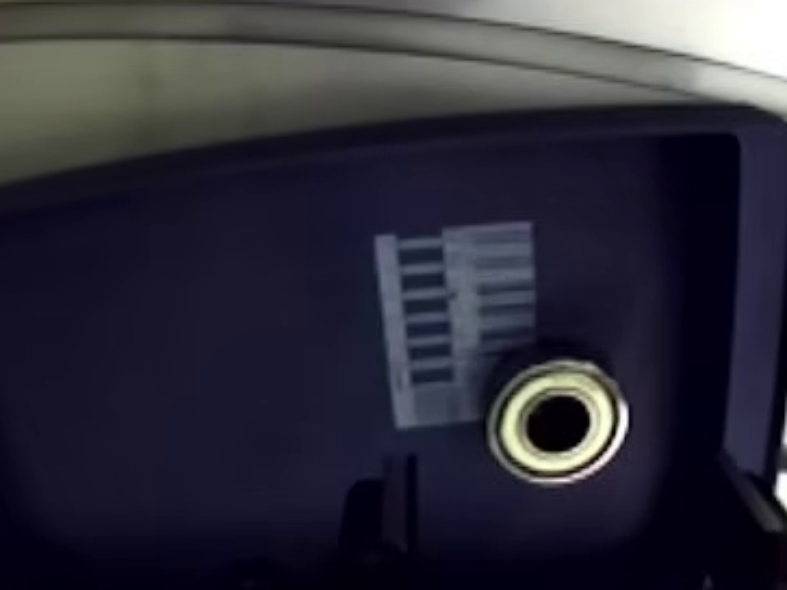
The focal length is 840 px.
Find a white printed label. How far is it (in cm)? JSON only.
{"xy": [454, 317], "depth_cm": 19.5}
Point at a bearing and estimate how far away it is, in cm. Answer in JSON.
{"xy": [556, 421], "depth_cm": 20.2}
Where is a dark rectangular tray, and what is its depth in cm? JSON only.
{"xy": [148, 372], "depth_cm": 20.1}
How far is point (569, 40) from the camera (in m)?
0.175
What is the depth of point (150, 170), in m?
0.164
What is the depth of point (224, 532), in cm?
22.2
